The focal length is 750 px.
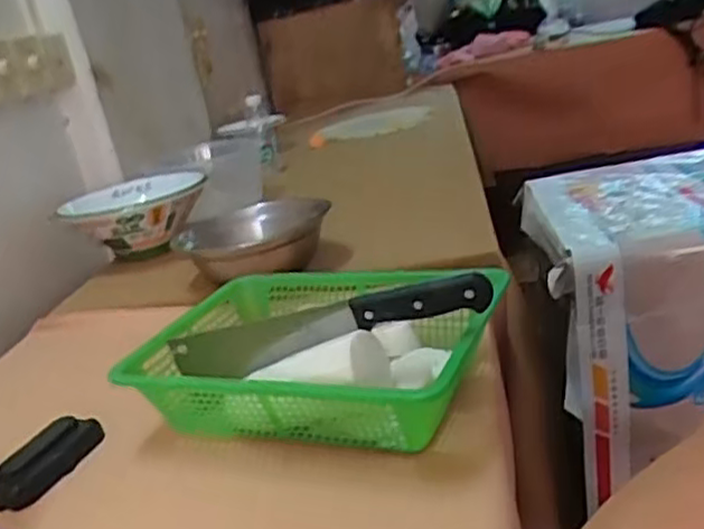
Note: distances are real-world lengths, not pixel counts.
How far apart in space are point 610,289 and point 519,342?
121 mm

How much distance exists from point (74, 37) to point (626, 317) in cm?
102.1

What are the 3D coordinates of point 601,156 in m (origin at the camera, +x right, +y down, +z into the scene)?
(0.869, -0.376, 2.598)

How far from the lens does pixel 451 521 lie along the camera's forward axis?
52.0cm

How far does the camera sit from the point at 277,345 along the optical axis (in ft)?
2.081

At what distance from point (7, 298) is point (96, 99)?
0.428 m

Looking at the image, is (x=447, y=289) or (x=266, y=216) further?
(x=266, y=216)

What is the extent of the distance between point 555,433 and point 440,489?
1.287ft

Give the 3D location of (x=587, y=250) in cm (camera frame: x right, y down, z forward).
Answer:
(23.5, -1.4, 74.7)

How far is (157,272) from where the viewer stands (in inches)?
39.01

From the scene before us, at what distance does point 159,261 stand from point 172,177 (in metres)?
0.261

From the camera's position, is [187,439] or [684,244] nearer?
[187,439]

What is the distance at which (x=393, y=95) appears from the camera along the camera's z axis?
2.240 metres

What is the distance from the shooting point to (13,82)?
43.06 inches

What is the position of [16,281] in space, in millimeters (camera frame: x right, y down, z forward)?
(-508, 26, 1129)

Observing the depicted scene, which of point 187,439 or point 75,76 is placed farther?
point 75,76

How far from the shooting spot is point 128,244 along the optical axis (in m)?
1.143

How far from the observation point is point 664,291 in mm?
739

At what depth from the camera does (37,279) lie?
1165 mm

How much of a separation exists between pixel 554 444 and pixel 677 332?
20.9 centimetres

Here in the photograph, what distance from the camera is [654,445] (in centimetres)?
79.1

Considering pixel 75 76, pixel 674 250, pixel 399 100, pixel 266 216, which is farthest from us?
pixel 399 100

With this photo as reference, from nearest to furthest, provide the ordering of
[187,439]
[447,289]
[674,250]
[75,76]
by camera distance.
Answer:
[447,289] → [187,439] → [674,250] → [75,76]
